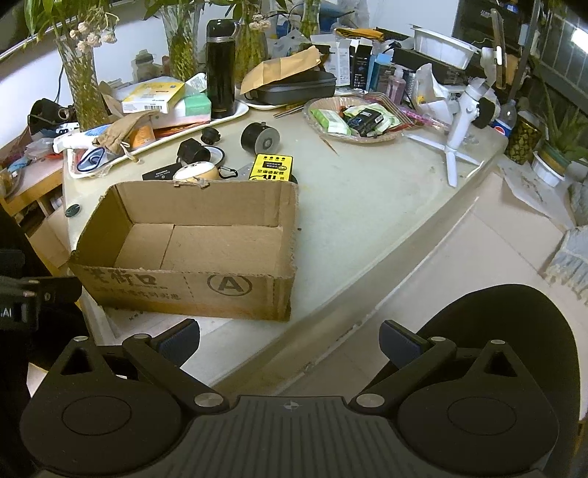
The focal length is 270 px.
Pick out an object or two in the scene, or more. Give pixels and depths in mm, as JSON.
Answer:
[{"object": "white tripod", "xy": [459, 129], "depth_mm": 465}, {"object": "round bear-face case", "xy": [195, 171], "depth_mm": 361}, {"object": "black flask", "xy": [221, 74], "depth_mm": 486}, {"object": "black cylinder", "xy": [259, 137], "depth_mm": 423}]

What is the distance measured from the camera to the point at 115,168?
1.423 feet

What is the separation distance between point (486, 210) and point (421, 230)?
0.986m

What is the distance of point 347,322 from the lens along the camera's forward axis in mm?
353

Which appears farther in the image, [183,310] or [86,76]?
[86,76]

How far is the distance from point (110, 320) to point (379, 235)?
36.0cm

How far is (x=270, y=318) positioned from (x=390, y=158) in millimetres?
417

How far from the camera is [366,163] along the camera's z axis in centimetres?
48.3

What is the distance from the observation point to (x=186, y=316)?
0.868 ft

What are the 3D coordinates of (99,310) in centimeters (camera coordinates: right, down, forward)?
(-22.3, 6.4, 25.9)

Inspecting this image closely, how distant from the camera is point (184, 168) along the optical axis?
36.3cm

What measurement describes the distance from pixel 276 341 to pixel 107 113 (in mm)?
691

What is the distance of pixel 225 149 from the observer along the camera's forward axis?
48.1 cm

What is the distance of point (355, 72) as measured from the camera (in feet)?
2.320

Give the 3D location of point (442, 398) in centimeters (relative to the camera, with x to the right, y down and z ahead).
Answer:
(3.6, 3.4, 5.2)

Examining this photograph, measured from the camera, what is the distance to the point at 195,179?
14.17 inches

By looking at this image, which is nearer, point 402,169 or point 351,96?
point 402,169

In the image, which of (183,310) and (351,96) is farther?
(351,96)
